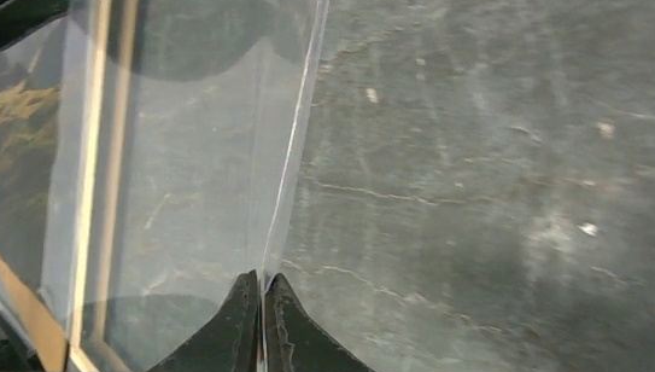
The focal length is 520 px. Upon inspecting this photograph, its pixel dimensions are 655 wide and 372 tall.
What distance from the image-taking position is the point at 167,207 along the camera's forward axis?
0.276 metres

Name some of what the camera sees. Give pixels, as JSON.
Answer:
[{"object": "clear sheet", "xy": [181, 175]}]

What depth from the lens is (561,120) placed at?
5.51 inches

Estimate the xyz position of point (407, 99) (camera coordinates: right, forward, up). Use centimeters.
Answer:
(2.5, 17.2, 2.7)

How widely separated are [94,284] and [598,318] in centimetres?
30.8

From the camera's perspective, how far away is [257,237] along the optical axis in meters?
0.222

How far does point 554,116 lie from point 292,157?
9.8 centimetres

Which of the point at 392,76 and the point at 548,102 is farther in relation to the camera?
the point at 392,76

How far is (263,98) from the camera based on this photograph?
0.222 m

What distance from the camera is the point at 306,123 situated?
20.3cm

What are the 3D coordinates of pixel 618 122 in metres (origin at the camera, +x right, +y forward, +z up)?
(0.068, 0.131, 0.014)

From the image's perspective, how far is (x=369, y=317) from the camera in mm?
179

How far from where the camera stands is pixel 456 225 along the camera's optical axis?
0.520 feet

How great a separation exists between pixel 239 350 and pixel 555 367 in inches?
3.61

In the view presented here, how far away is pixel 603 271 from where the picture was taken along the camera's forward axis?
132mm

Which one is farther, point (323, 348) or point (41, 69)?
point (41, 69)

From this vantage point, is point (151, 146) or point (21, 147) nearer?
point (151, 146)

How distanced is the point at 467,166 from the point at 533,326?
48 mm
